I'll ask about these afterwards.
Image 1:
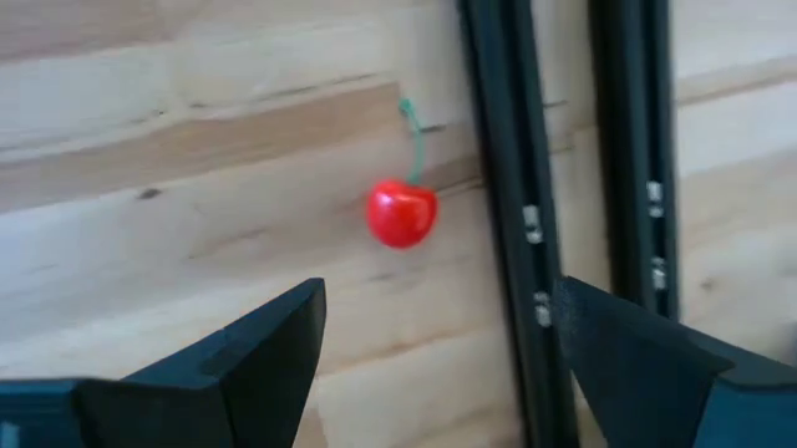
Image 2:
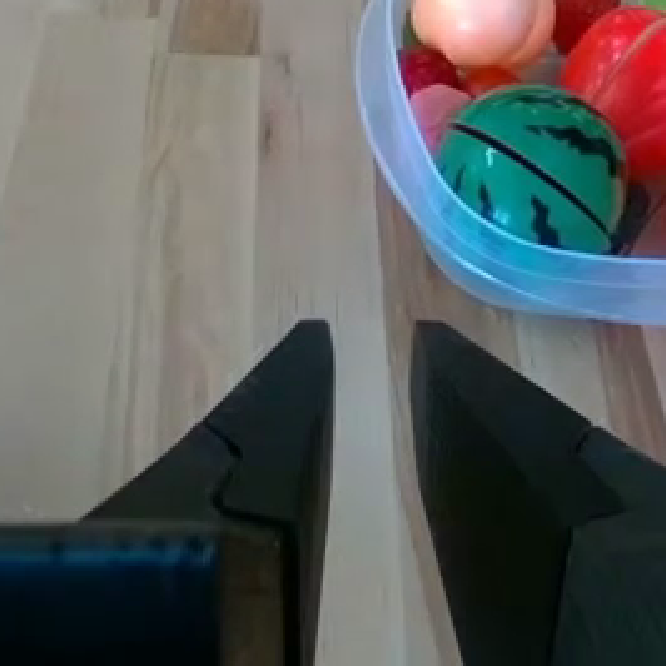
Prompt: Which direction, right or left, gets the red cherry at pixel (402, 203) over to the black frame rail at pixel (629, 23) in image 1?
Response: right

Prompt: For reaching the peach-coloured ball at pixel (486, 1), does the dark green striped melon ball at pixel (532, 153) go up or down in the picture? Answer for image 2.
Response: up

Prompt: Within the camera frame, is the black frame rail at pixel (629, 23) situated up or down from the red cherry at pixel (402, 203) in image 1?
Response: up

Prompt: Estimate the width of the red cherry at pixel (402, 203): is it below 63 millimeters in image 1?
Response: Yes

